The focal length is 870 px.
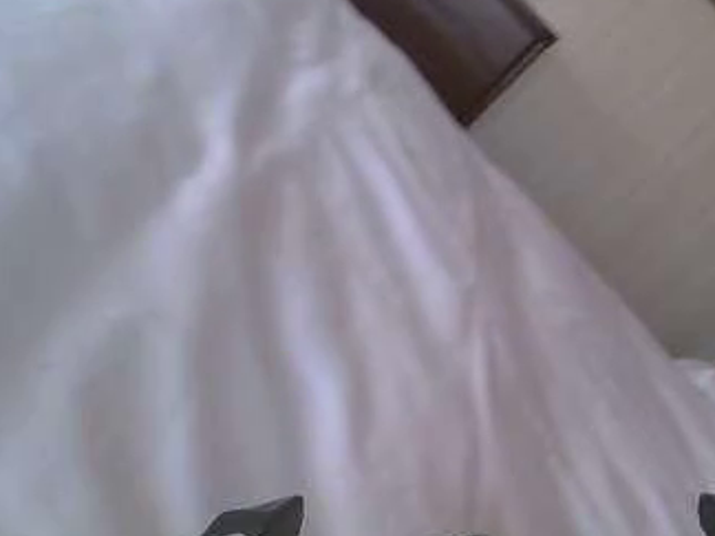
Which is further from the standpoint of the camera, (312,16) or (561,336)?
(312,16)

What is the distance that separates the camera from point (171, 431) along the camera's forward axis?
11.80 inches

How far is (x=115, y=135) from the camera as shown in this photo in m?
0.423

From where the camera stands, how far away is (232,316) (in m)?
0.388

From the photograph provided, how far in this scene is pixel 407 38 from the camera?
2.806 meters

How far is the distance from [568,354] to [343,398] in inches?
17.50

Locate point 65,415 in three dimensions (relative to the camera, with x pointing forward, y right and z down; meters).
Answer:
(0.266, -0.086, 0.044)

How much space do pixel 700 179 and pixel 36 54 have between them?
3.257m

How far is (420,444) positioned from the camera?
0.418 meters

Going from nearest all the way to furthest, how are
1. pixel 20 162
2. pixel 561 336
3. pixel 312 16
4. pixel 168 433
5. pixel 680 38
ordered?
pixel 168 433
pixel 20 162
pixel 561 336
pixel 312 16
pixel 680 38

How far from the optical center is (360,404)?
41.2cm

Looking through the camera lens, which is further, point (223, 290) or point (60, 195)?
point (223, 290)

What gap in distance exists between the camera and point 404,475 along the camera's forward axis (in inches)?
15.24

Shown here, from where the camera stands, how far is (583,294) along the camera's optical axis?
3.553 ft

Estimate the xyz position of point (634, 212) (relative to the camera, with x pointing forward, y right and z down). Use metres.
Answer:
(3.380, 1.103, -0.221)

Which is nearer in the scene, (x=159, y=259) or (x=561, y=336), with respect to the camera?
(x=159, y=259)

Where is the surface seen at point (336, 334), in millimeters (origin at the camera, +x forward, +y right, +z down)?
(452, -10, 35)

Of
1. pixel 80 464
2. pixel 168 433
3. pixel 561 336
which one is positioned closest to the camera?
pixel 80 464

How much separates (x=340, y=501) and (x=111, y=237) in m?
0.139

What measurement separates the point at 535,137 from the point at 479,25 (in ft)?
2.229

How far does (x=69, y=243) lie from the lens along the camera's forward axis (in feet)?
1.085

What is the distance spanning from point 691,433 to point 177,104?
755mm

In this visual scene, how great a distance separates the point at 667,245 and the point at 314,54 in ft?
9.127
